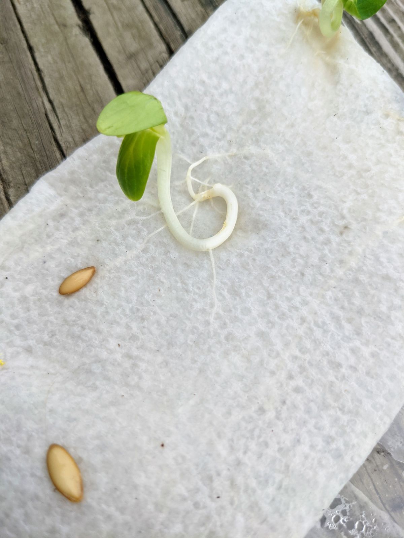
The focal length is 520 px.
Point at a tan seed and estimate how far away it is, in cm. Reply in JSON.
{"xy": [64, 473], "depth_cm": 7.9}
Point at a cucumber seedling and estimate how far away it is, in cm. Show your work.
Location: (141, 156)
Opposite edges: (111, 101), (219, 245)
Size in pixels = √((219 - 111)² + (245 - 101)²) = 180 px
Actual size ≈ 2.9 cm
Depth = focal length · actual size / size in pixels = 520 · 2.9 / 180 = 8.4 cm
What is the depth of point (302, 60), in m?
0.10
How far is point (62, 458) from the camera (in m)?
0.08
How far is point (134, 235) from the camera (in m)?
0.10
